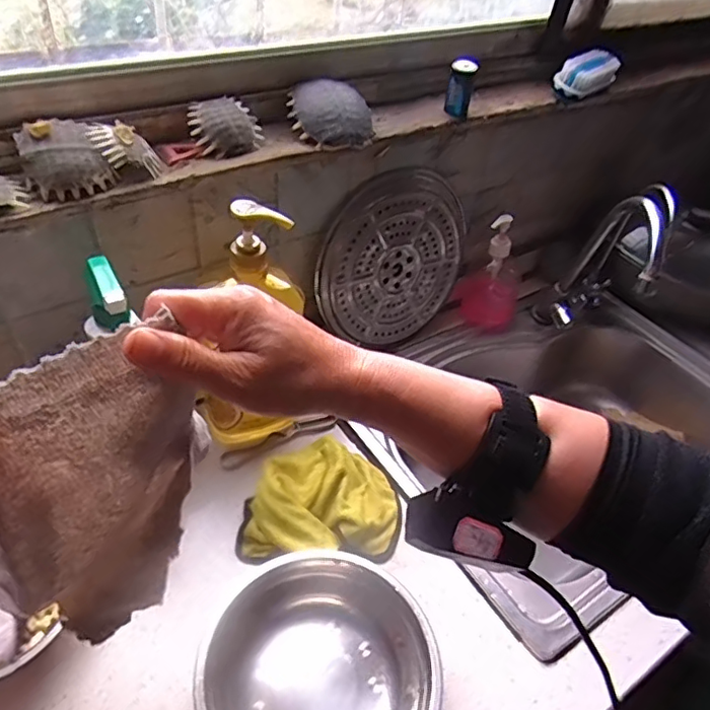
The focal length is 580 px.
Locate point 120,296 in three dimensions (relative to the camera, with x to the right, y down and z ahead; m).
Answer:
(-0.194, -0.048, 0.482)

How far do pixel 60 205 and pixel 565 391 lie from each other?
2.716 ft

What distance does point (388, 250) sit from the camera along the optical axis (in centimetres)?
79.9

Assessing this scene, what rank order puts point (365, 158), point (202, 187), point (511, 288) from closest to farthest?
point (202, 187), point (365, 158), point (511, 288)

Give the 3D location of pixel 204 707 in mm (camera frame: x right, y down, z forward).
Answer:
(-121, 283, 468)

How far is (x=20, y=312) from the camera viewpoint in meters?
0.578

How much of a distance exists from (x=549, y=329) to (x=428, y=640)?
1.928 feet

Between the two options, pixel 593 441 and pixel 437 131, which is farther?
pixel 437 131

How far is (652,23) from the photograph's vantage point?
987mm

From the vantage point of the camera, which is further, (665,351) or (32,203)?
(665,351)

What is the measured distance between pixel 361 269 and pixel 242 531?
36.6cm

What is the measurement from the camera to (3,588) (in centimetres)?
25.6

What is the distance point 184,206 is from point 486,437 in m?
0.427

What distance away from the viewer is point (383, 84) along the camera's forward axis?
74.2 centimetres

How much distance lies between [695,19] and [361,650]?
1.171 metres

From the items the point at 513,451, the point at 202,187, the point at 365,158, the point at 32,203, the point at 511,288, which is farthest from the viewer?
the point at 511,288

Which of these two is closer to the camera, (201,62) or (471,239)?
(201,62)

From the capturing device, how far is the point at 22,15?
2.067 ft

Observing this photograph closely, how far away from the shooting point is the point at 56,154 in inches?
20.84

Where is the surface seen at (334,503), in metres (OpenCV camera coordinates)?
(-0.023, 0.163, 0.640)

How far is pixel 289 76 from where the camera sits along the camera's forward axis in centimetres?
68.7

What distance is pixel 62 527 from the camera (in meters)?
0.327

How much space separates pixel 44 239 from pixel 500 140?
23.85 inches
